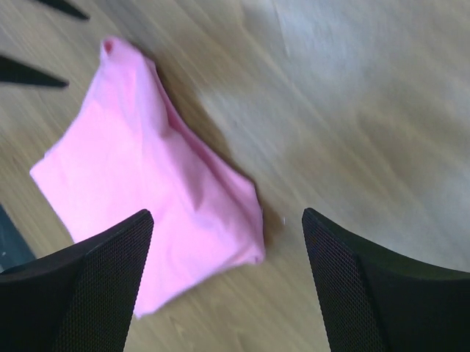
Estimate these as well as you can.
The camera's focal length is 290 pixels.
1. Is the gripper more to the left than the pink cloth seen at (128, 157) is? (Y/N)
N
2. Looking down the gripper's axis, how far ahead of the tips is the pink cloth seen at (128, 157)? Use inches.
Around 3.8 in
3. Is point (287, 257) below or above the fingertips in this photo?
Below
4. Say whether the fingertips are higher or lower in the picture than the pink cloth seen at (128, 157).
Lower
